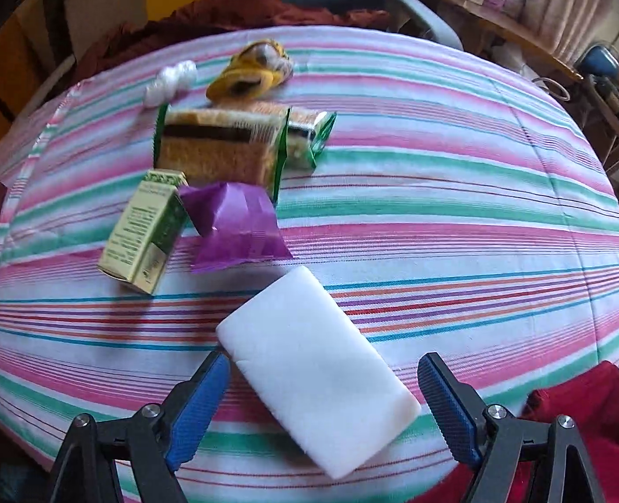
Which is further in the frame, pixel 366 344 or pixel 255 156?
pixel 255 156

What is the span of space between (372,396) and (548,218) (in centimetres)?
22.6

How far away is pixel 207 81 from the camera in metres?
0.24

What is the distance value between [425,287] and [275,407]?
0.11 metres

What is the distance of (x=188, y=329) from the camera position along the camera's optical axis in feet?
0.46

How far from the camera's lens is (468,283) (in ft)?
0.50

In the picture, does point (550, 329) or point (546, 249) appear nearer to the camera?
point (550, 329)

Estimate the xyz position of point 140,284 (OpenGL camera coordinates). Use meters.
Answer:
(-0.096, -0.016, -0.132)

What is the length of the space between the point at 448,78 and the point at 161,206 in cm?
32.9

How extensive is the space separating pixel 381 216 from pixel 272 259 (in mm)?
76

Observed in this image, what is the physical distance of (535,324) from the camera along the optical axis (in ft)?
0.46

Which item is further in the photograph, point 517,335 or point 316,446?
point 517,335

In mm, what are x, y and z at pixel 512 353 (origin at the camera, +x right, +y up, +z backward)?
(135, -64, -133)

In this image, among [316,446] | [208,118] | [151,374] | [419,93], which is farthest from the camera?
[419,93]

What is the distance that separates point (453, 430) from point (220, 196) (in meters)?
0.14

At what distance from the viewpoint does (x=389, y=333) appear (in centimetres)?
14.1

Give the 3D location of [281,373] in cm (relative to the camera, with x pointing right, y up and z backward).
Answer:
(-1.3, -5.5, -11.4)

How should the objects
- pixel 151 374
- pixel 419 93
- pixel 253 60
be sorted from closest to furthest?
pixel 151 374, pixel 253 60, pixel 419 93

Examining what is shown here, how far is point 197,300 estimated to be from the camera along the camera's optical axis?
147 mm

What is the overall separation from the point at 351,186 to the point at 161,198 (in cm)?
12.1

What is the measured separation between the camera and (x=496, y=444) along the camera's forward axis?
47 millimetres

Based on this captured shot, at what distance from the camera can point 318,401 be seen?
108mm

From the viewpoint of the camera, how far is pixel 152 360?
0.13 meters
